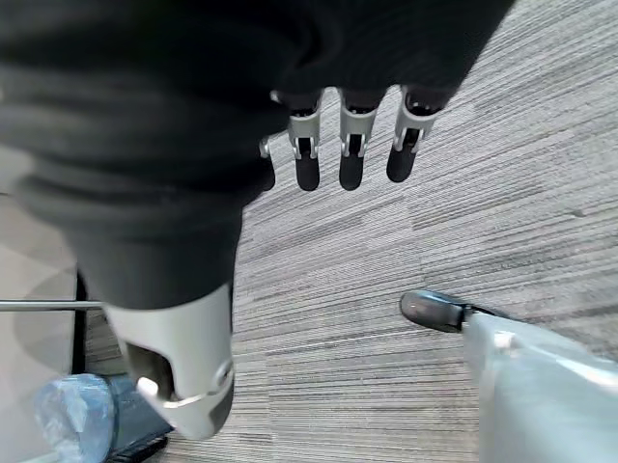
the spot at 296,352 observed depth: 731 millimeters
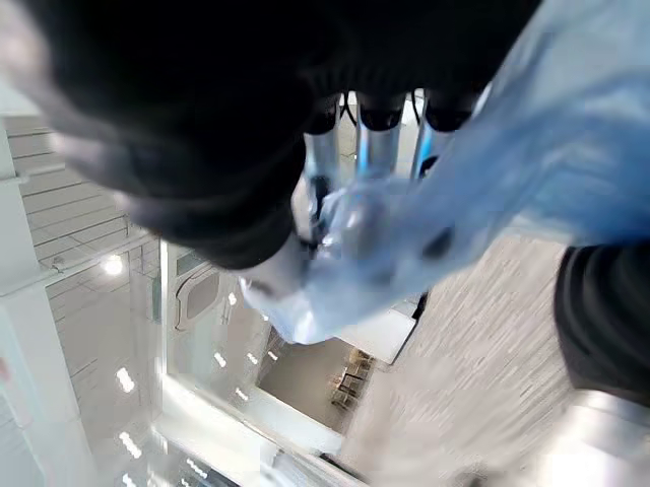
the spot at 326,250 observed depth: 76 millimeters
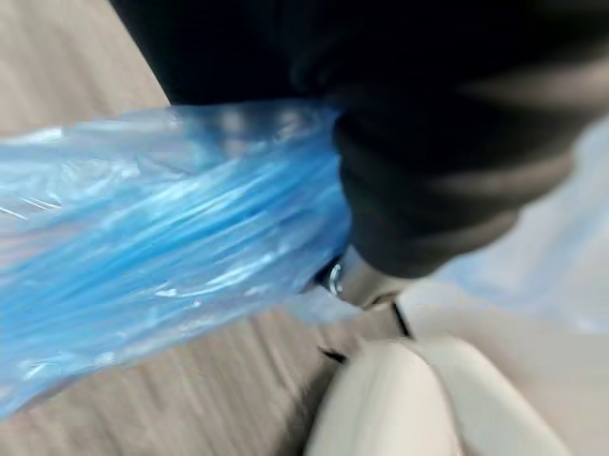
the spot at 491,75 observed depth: 82 millimeters
